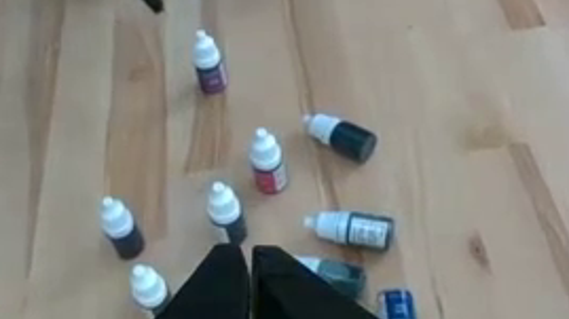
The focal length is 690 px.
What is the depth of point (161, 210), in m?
0.433
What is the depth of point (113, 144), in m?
0.477
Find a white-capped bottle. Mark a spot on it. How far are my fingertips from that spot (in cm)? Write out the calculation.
Where the fingertips would meet: at (259, 281), depth ≈ 10.9 cm
White-capped bottle: at (208, 62), depth ≈ 46.6 cm
Forward = object depth − fingertip depth = 46.6 − 10.9 = 35.7 cm
Right of the fingertips ≈ 0.0 cm
Down from the fingertips ≈ -8.8 cm
Total distance = √(forward² + right² + down²) = √(35.7² + 0.0² + (-8.8)²) = 36.8 cm
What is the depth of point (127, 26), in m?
0.556
